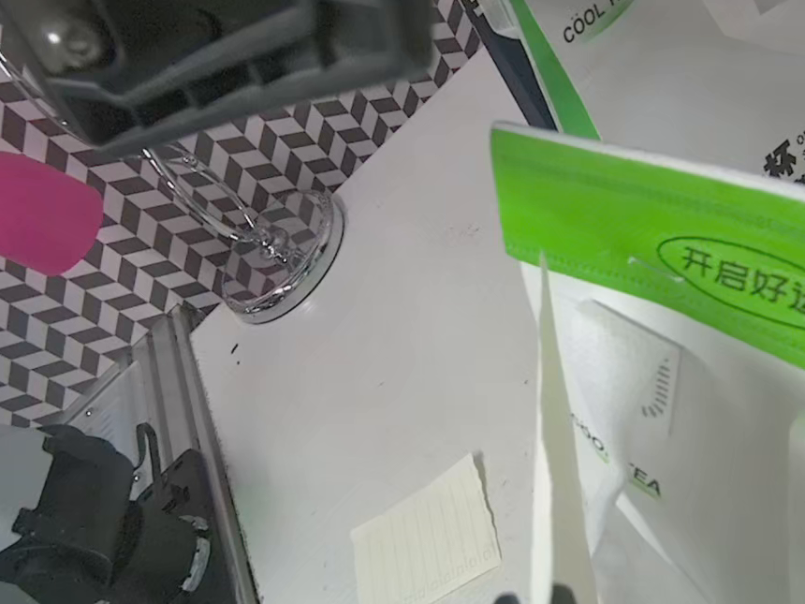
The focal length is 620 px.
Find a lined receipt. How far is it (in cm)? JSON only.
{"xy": [423, 548], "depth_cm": 39.7}
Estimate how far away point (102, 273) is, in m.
0.644
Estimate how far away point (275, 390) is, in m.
0.541
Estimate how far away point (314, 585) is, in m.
0.419
